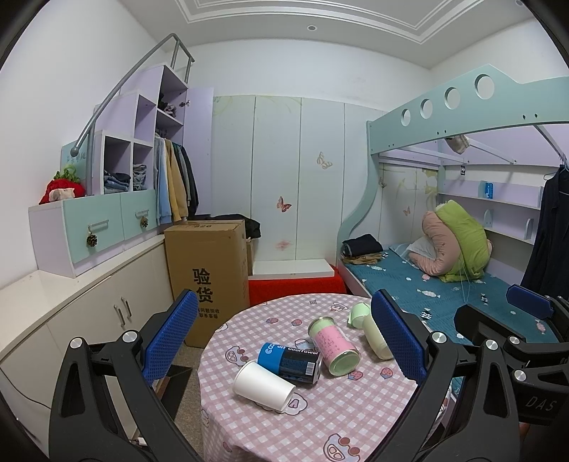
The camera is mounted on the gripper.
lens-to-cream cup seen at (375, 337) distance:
0.394 metres.
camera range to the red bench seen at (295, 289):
1.585 metres.
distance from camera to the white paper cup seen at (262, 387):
0.281 metres.
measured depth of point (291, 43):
1.542 metres.
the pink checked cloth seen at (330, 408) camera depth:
0.275 metres.
